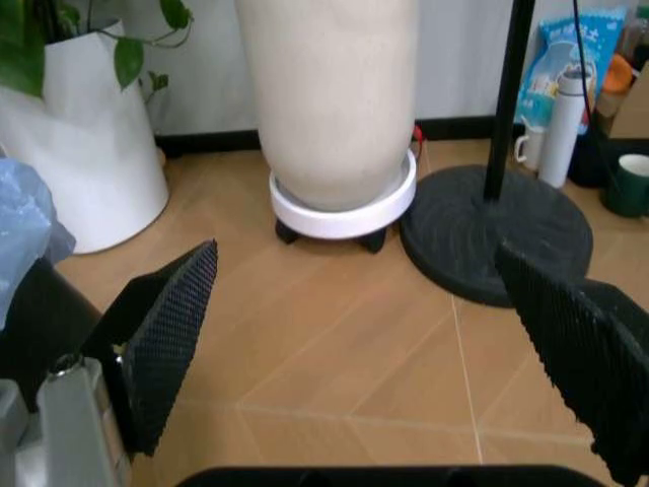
Judging from the image, how far is point (x=266, y=192) from the floor at (x=335, y=336)? Use cm. Just the number. Answer: 52.8
Judging from the image, how far is the white plant pot at (x=330, y=91) from point (x=628, y=226)? Use cm. Just the number. Answer: 75.4
Judging from the image, how far is point (x=513, y=434) from point (x=407, y=148)? Use cm. Just the number. Answer: 47.8
Judging from the image, how far is point (x=47, y=91) from point (x=363, y=92)? Use cm. Just the number. Answer: 72.3
camera to point (x=628, y=226) longer than camera to the white plant pot at (x=330, y=91)? (Y/N) Answer: Y
Checking: how far is the floor at (x=335, y=336) from my camera right now? Use cm. Just the number. Answer: 66.9
Point (x=393, y=64) closer than point (x=47, y=91)? (Y/N) Answer: Y
